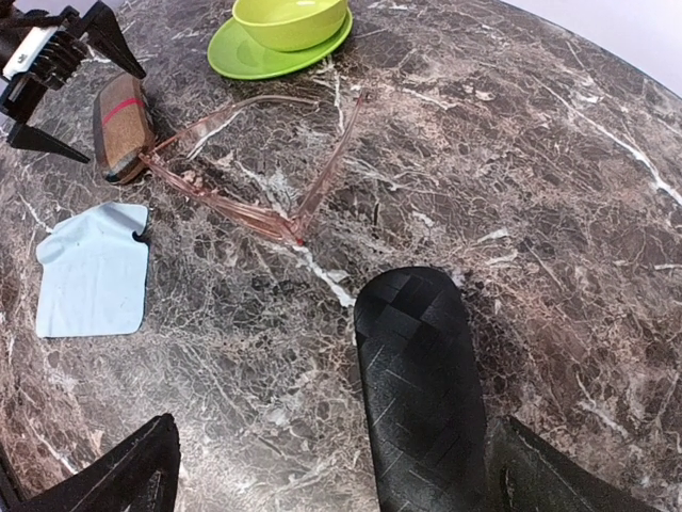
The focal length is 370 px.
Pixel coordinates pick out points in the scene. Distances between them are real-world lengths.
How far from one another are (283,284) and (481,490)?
0.553 feet

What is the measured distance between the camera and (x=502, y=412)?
0.185 m

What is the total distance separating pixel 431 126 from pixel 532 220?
0.105 meters

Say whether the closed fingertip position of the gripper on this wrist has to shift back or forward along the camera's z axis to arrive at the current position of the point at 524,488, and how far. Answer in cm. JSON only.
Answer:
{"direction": "back", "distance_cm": 1.9}

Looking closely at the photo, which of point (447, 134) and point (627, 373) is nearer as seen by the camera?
point (627, 373)

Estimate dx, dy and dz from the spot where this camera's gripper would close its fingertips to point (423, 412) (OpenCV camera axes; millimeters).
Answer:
(44, 22, 66)

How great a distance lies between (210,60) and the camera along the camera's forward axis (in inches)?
12.42

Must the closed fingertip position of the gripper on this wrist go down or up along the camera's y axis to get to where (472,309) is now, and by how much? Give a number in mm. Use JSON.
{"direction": "up", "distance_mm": 20}

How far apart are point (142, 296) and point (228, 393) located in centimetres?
10.3

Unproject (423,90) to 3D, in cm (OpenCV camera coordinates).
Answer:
(7.8, -14.0, 27.9)

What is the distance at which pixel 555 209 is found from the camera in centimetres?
22.3

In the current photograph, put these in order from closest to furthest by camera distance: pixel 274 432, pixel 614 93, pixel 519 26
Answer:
1. pixel 274 432
2. pixel 614 93
3. pixel 519 26

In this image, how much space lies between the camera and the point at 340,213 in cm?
24.8

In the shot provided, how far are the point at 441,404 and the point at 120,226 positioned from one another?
10.71 inches

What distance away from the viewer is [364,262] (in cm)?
23.3

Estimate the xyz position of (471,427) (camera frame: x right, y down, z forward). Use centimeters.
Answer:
(6.6, 8.0, 15.1)

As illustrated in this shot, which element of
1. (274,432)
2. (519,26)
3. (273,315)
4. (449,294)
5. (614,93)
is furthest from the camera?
(519,26)

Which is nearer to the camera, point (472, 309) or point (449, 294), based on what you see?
point (449, 294)

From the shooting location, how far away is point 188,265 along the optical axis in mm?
254

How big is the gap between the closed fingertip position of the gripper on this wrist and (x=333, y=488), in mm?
124

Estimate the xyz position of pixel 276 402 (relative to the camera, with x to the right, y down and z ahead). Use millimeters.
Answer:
(-33, 89, 209)

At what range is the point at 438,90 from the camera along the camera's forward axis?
0.907ft

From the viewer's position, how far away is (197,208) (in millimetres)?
271

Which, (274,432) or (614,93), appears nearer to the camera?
(274,432)

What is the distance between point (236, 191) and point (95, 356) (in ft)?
0.571

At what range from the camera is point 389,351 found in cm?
17.7

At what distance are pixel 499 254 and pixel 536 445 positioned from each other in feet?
0.548
